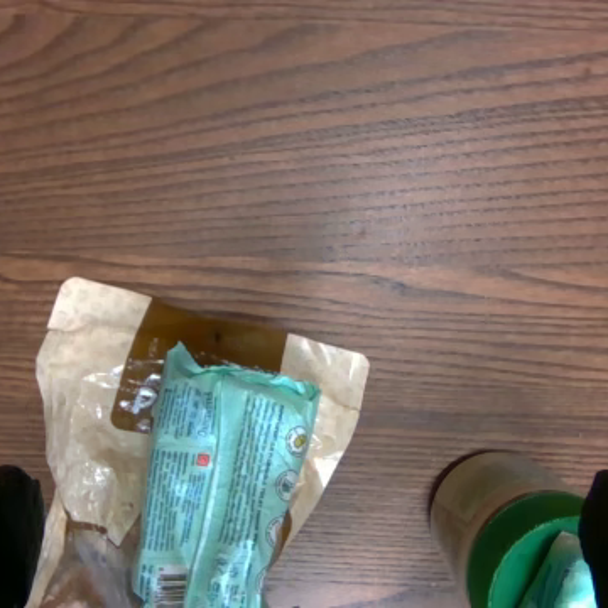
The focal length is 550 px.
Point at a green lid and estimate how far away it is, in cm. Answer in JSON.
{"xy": [515, 539], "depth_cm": 19.4}
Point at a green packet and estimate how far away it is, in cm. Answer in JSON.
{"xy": [233, 412], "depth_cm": 24.0}
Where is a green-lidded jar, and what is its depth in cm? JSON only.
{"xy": [504, 505], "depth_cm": 21.6}
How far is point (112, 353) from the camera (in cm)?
25.7
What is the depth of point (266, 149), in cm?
27.5
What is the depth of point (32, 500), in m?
0.10
